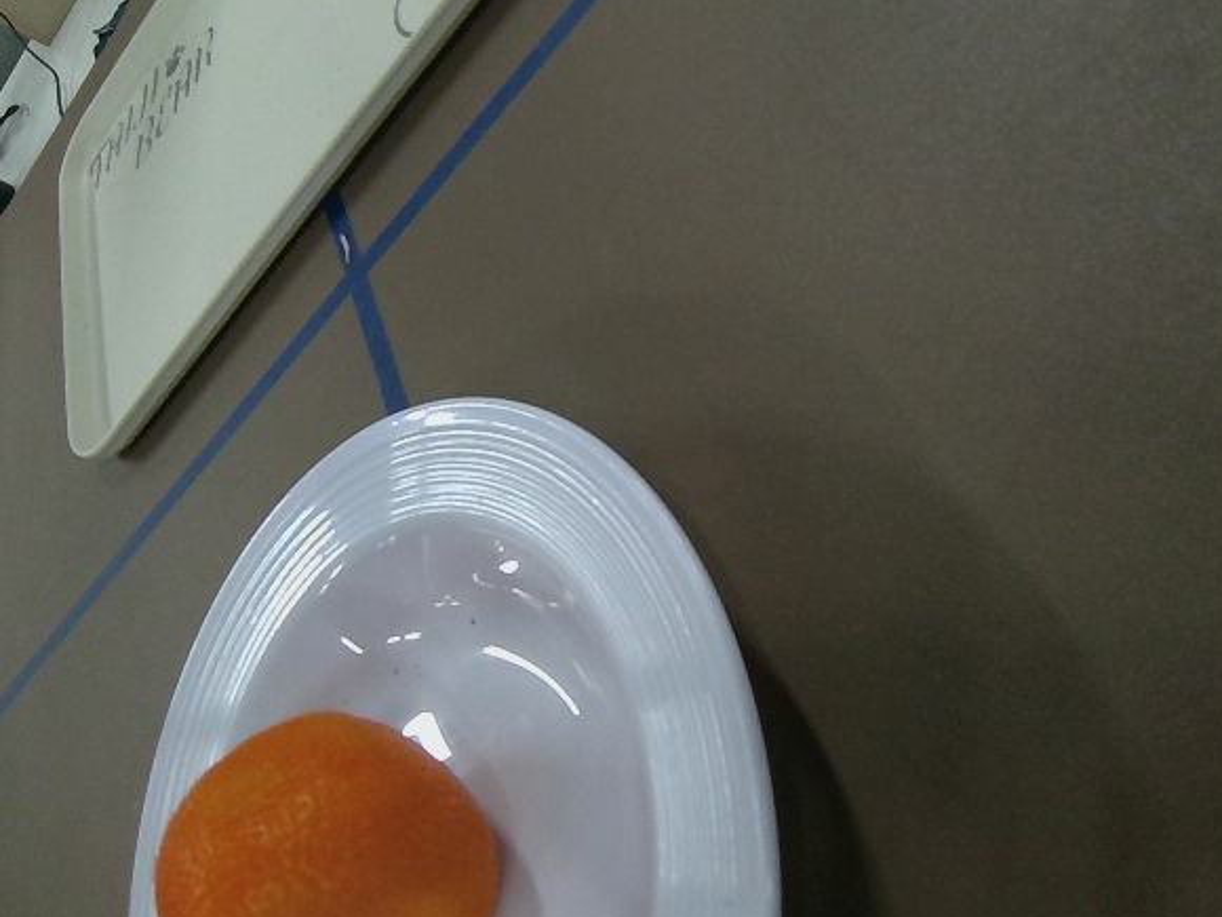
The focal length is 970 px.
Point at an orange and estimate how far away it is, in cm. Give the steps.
Pixel: (325, 867)
Edge pixels: (161, 853), (496, 853)
Span in pixels = 496 - 161 = 335 px
Real span ≈ 7.1 cm
Distance = focal length * real span / span in pixels = 970 * 7.1 / 335 = 20.6 cm
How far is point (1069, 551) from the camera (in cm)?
18.1
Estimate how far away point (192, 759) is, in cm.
28.5
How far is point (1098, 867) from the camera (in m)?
0.17
